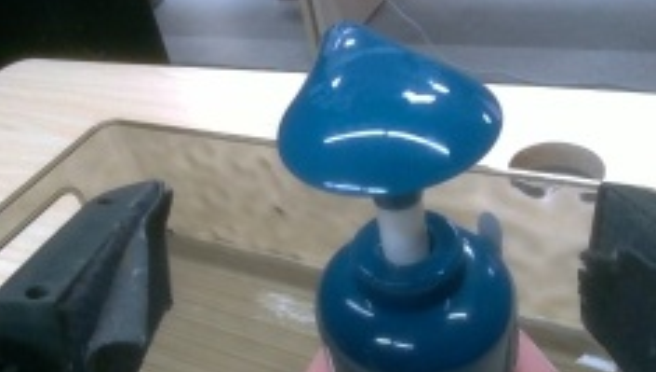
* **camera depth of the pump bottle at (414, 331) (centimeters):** 11
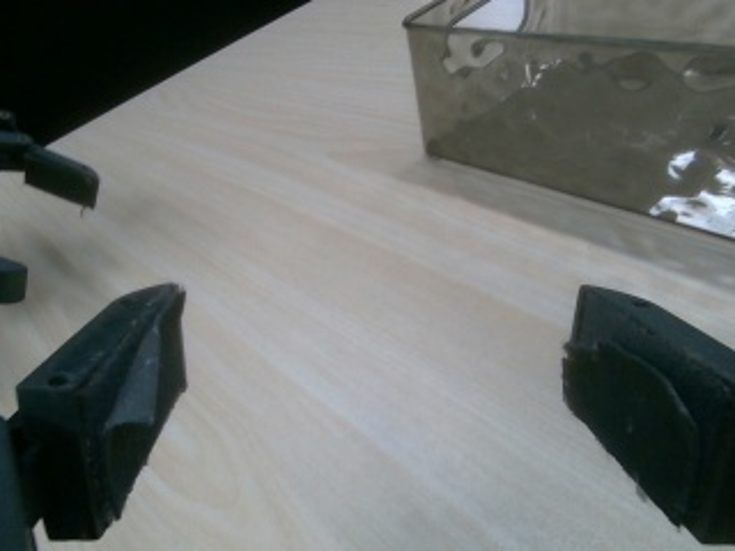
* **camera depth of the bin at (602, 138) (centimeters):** 22
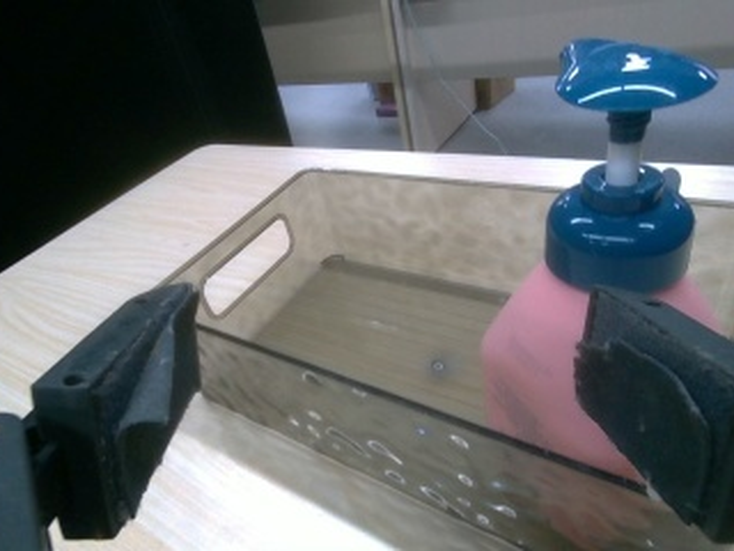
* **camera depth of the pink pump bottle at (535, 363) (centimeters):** 16
